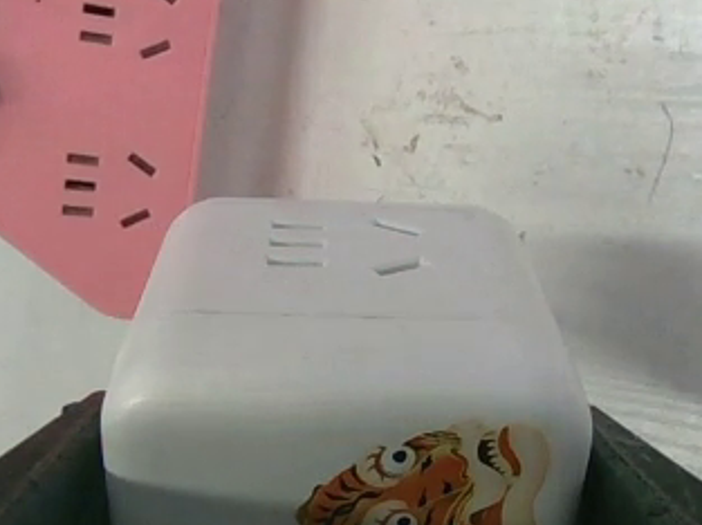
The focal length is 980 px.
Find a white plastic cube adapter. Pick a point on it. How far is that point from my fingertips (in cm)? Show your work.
Where the fingertips would meet: pixel (340, 416), depth ~ 14.9 cm
White plastic cube adapter: pixel (351, 416), depth ~ 10.6 cm
Ahead = object depth - fingertip depth = 10.6 - 14.9 = -4.3 cm
Right of the fingertips ~ 0.2 cm
Down from the fingertips ~ -0.5 cm
Distance = sqrt(ahead**2 + right**2 + down**2) = sqrt((-4.3)**2 + 0.2**2 + (-0.5)**2) = 4.3 cm
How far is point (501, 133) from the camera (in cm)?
22.4
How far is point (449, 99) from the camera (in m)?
0.233
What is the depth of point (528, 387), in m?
0.108
